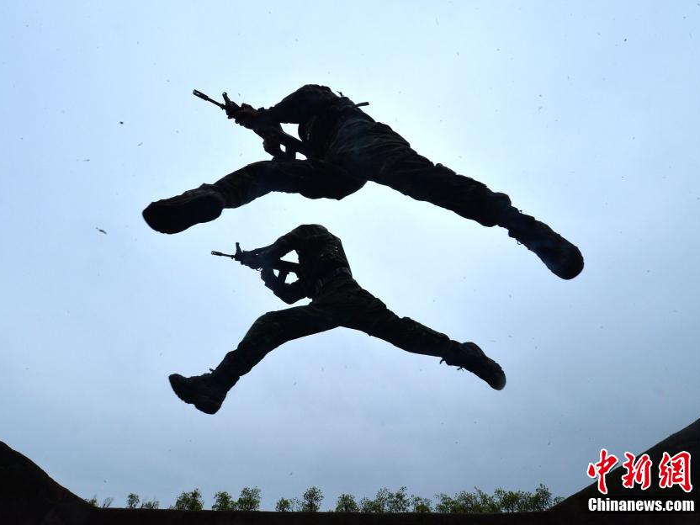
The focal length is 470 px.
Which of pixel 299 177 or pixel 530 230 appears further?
pixel 299 177

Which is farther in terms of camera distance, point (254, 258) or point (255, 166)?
point (254, 258)

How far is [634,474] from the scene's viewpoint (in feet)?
10.6

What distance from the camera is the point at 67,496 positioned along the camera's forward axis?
327 cm

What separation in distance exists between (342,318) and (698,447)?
2732mm

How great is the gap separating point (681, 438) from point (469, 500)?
18.9 feet

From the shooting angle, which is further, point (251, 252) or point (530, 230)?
point (251, 252)

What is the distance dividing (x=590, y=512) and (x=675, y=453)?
699mm

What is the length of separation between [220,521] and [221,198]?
7.63 feet

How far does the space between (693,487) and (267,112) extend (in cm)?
420

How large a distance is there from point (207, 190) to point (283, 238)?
1.62 meters

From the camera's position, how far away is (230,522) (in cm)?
335

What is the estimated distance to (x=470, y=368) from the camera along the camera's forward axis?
485 centimetres

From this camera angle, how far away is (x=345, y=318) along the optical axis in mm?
4364

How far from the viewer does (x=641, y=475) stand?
3.18 meters

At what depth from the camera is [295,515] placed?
11.5 feet

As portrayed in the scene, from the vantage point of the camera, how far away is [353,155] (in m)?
3.77

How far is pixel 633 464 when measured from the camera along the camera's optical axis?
3.29 meters

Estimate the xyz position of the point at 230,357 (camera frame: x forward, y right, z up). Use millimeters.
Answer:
(3739, -964, -769)

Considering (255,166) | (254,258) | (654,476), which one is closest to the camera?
(654,476)

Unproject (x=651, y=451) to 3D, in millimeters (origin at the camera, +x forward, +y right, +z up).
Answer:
(3328, 2115, -1324)

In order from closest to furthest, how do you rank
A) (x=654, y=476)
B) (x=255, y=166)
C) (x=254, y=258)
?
1. (x=654, y=476)
2. (x=255, y=166)
3. (x=254, y=258)

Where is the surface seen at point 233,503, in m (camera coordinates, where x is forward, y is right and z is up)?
(7.47, -1.89, -3.89)
